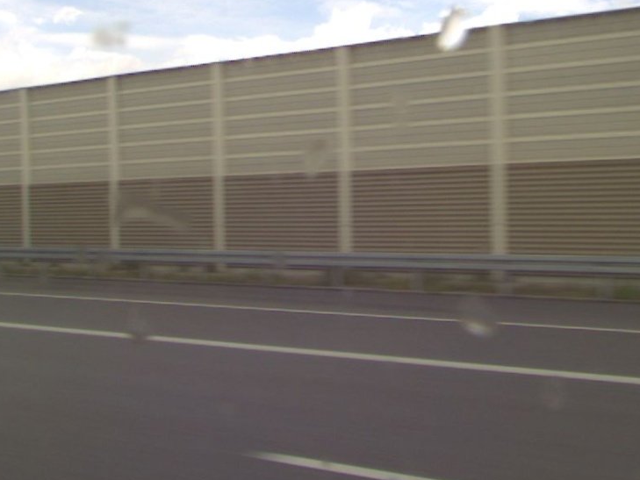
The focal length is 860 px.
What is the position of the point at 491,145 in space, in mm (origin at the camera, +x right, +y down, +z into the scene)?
(3895, -2078, 19574)

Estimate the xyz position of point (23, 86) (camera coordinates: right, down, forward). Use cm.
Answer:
(-961, -478, 2770)

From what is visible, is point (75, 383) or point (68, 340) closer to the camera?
point (75, 383)

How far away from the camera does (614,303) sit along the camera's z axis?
1618cm

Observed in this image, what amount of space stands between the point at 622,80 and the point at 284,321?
955 cm

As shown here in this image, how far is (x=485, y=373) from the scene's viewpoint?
851cm

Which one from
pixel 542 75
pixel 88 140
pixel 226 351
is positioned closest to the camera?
pixel 226 351

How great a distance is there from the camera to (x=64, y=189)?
26.9 metres

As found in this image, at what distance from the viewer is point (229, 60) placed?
23.2 metres

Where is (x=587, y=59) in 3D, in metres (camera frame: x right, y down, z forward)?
(5.72, -3.73, 18.32)

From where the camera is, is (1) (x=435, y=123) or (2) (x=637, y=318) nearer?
(2) (x=637, y=318)

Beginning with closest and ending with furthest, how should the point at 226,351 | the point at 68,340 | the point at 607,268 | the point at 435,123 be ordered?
1. the point at 226,351
2. the point at 68,340
3. the point at 607,268
4. the point at 435,123

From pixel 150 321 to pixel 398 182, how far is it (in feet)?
30.3

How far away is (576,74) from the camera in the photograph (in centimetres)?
1844

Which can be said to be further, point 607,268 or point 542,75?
point 542,75

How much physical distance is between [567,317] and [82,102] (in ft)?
58.8

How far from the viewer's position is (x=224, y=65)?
23.4 metres

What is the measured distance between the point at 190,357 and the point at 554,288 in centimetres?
1062

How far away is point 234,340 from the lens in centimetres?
1094

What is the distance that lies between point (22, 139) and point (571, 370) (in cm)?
2344

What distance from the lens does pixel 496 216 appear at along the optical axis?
1942cm

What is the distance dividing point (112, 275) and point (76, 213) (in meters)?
4.06

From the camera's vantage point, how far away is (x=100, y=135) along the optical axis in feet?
86.0
